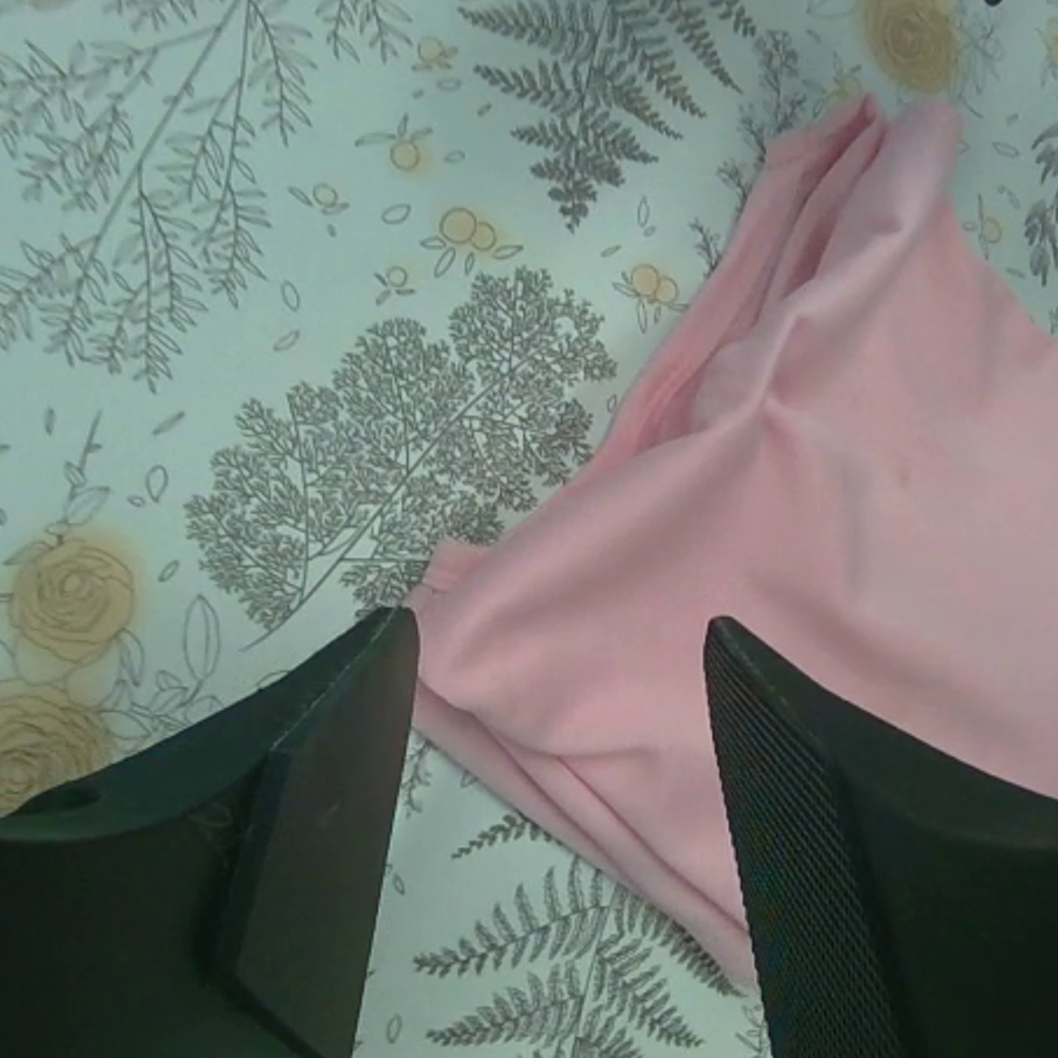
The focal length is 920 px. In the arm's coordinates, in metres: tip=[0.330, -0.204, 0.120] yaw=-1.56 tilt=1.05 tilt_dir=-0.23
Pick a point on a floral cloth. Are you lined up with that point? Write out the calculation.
Floral cloth: pixel (255, 269)
Going straight down, the gripper lands at: (443, 632)
Gap right in the image ≈ -0.043 m
Gap up in the image ≈ 0.093 m
Image right, in the arm's axes = (cos(yaw), sin(yaw)) = (cos(-1.56), sin(-1.56)) = (0.011, -1.000)
Image up, in the arm's axes = (-sin(yaw), cos(yaw)) = (1.000, 0.011)
Move = gap right × image right + gap up × image up = -0.043 × (0.011, -1.000) + 0.093 × (1.000, 0.011) = (0.093, 0.044) m
New position = tip + move = (0.330, -0.204) + (0.093, 0.044) = (0.423, -0.160) m
Length of the move = √(0.093² + 0.044²) = 0.103 m
Lined up (within 0.02 m)? 0.103 ≥ 0.02, so no
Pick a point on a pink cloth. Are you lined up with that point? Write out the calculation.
Pink cloth: pixel (862, 465)
Going straight down, the gripper lands at: (443, 632)
Gap right in the image ≈ 0.129 m
Gap up in the image ≈ 0.050 m
Image right, in the arm's axes = (cos(yaw), sin(yaw)) = (cos(-1.56), sin(-1.56)) = (0.011, -1.000)
Image up, in the arm's axes = (-sin(yaw), cos(yaw)) = (1.000, 0.011)
Move = gap right × image right + gap up × image up = 0.129 × (0.011, -1.000) + 0.050 × (1.000, 0.011) = (0.051, -0.128) m
New position = tip + move = (0.330, -0.204) + (0.051, -0.128) = (0.381, -0.332) m
Length of the move = √(0.051² + (-0.128)²) = 0.138 m
Lined up (within 0.02 m)? 0.138 ≥ 0.02, so no
